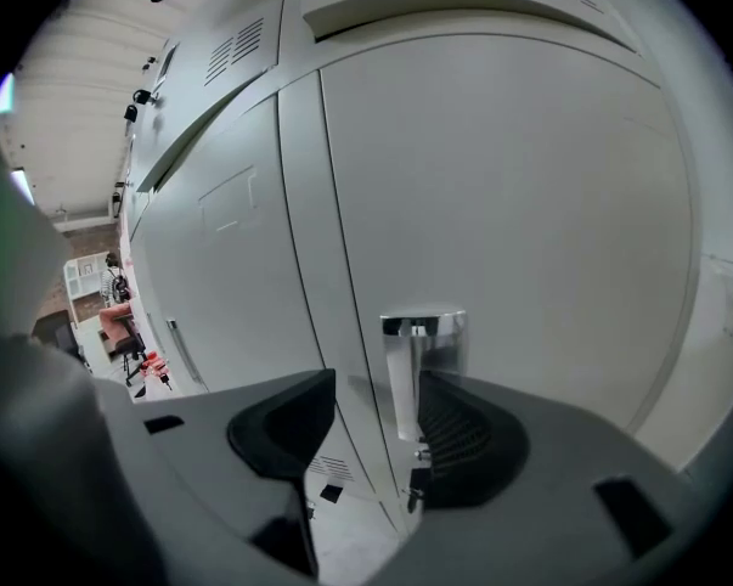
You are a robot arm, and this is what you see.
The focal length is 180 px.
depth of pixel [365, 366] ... 4 in
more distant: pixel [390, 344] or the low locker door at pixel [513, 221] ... Pixel [390, 344]
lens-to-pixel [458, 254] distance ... 3 in
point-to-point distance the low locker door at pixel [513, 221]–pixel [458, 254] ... 1 in
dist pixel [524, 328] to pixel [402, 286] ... 3 in
